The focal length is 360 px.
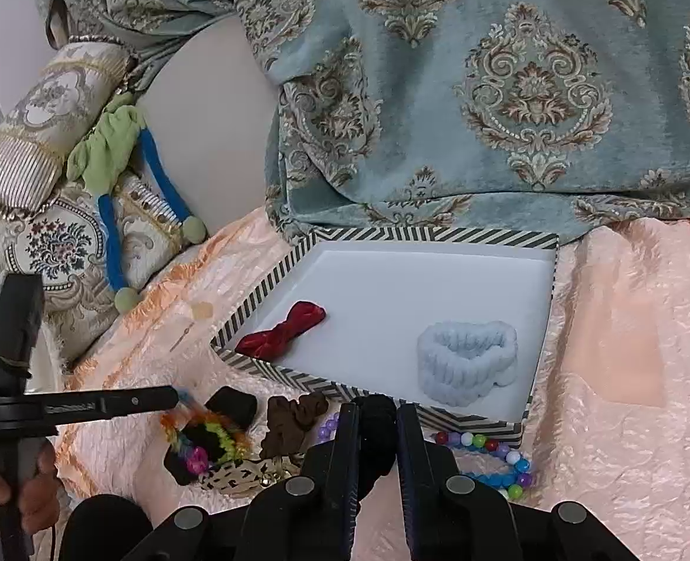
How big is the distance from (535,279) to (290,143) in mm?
438

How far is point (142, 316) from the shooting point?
23.98 inches

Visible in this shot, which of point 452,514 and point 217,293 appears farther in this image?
point 217,293

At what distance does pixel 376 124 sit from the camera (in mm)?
504

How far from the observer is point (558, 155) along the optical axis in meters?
0.39

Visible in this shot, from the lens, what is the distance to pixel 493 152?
435 millimetres

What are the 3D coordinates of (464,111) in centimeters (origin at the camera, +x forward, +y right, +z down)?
(44.0, 15.7, -23.7)

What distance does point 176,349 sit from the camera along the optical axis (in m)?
0.49

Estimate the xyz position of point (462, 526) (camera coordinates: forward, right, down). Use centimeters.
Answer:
(6.1, 2.5, 5.2)

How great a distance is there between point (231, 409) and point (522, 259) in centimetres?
33.5

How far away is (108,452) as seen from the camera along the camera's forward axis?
34.1 cm

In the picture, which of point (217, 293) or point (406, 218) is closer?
point (406, 218)

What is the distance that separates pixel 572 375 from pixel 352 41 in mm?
564

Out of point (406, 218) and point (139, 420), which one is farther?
point (406, 218)

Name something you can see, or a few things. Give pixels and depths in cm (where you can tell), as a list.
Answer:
- black scrunchie (375, 435): 10.9 cm
- striped tray (396, 394)

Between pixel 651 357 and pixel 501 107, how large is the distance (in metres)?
0.35

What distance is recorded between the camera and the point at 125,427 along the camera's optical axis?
357 mm

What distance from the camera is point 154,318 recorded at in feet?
1.90
